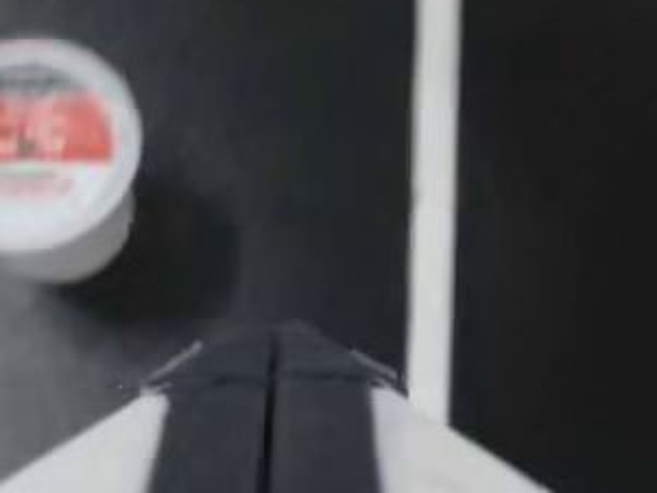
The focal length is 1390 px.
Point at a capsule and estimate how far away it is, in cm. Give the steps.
Pixel: (27, 153)
Edges: (7, 267), (42, 41)
Apparent size = sqrt((42 - 7)**2 + (267 - 41)**2) = 229 px
Physical size ~ 5.1 cm
Distance from the camera = focal length * physical size / apparent size = 1390 * 5.1 / 229 = 31.0 cm
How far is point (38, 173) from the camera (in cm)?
30.5
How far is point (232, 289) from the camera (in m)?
0.34
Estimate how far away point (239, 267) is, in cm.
33.8
